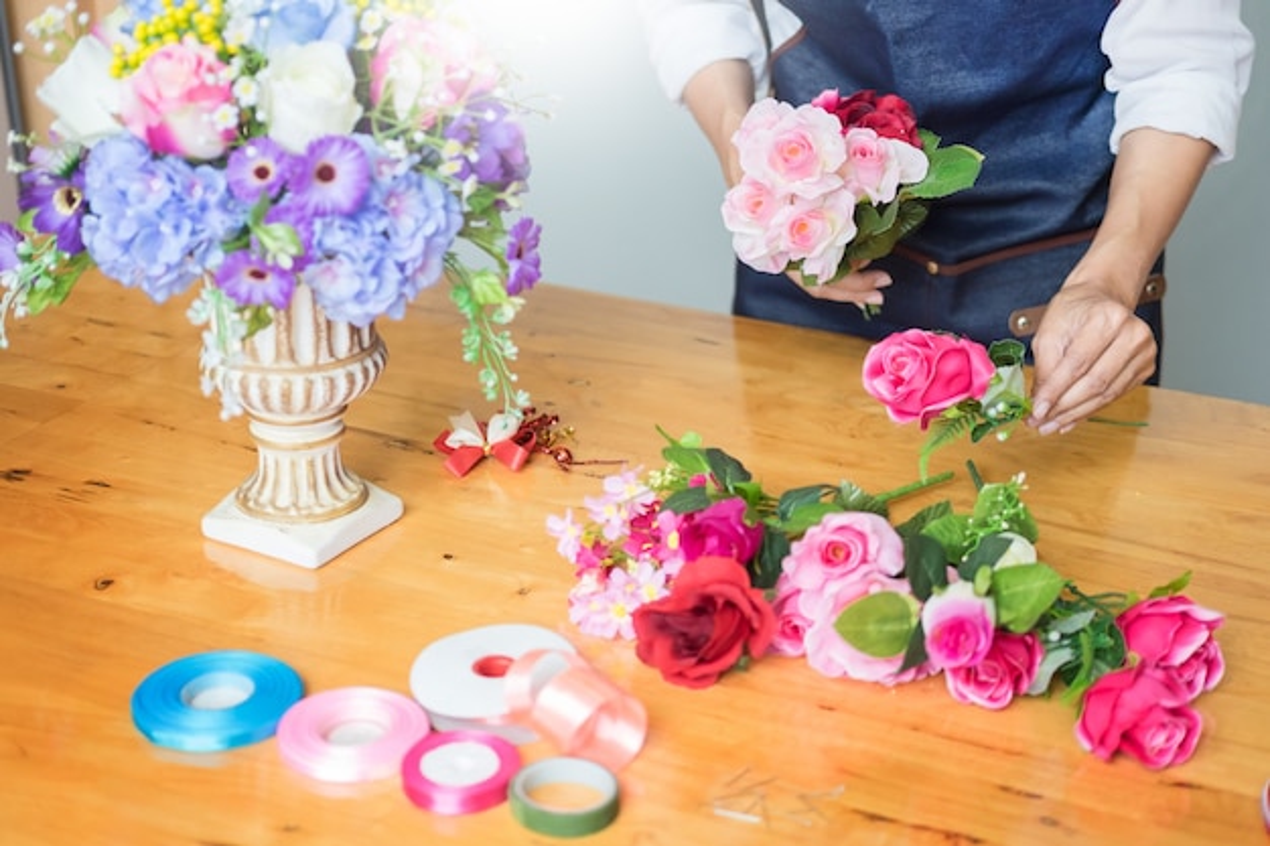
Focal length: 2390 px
Q1. For the log: distance between the red ribbon bow seen at [485, 443] and the white ceramic vase seen at [301, 439]? [centimetres]
A1. 18

Q2. Which object lies further away from the lens, the red ribbon bow seen at [485, 443] or the pink rose bouquet seen at [883, 589]?
A2. red ribbon bow

Q3. The white ceramic vase seen at [301, 439]: less than 100 centimetres from camera?
A3. no

Q4. what is distance of the blue ribbon spool seen at [214, 700] to the camera
[centimetres]
A4. 141

Q5. distance camera the light pink ribbon roll seen at [349, 733]
[centimetres]
A5. 139

Q6. Which is farther away in this picture, pixel [911, 173] or pixel [928, 565]?
A6. pixel [911, 173]

Q7. What's the range from the camera to pixel [147, 362]? [centimetres]
A7. 190

